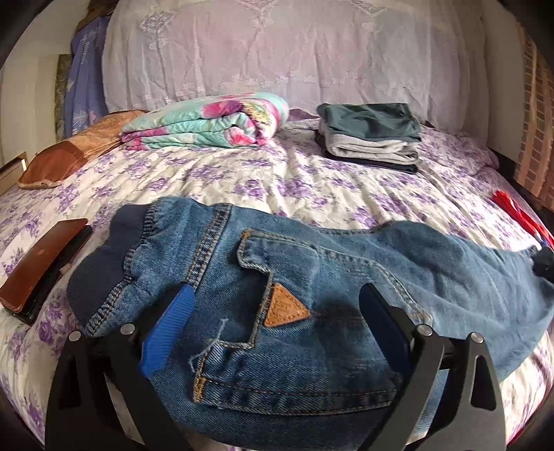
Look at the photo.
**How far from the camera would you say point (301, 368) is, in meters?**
0.09 meters.

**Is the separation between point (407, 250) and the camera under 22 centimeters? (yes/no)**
Yes.

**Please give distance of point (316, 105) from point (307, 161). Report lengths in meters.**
0.50 meters.

